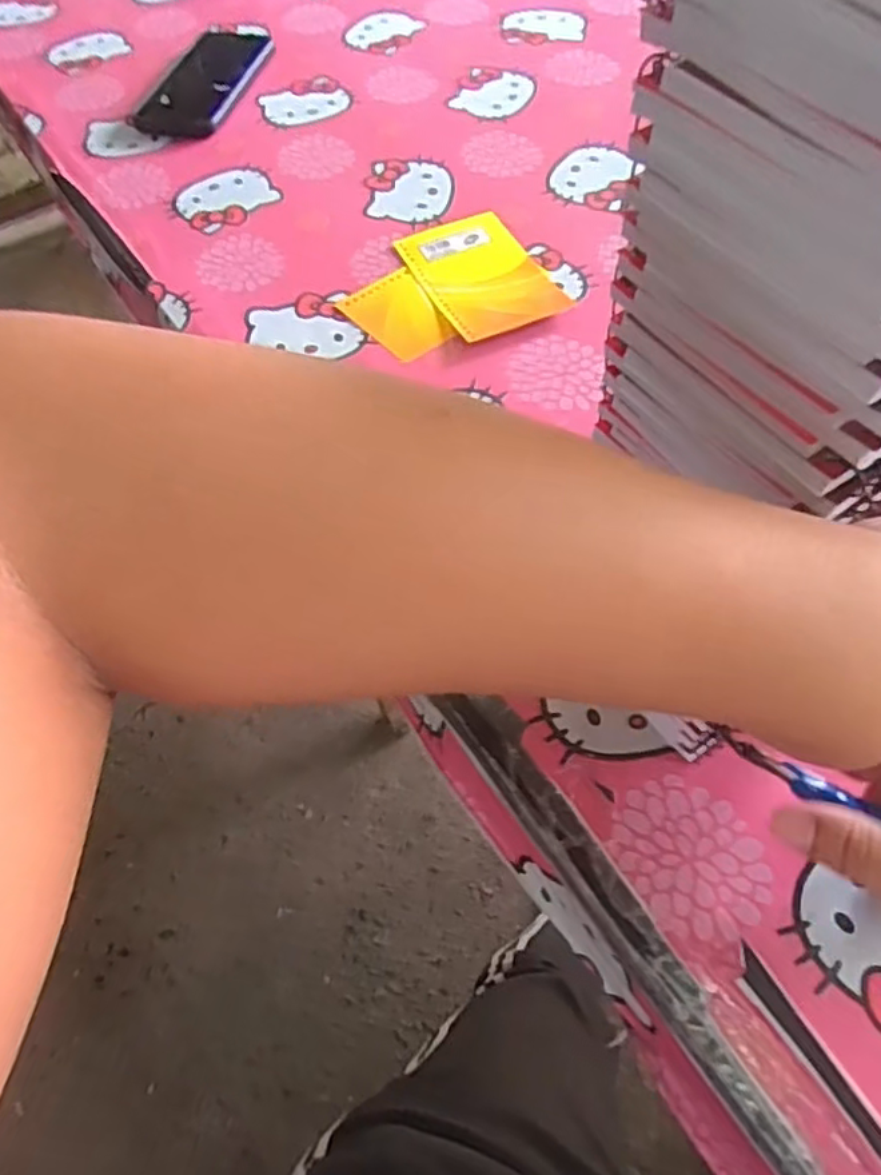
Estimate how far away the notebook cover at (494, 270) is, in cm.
53.0
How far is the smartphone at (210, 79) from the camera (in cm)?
69.6
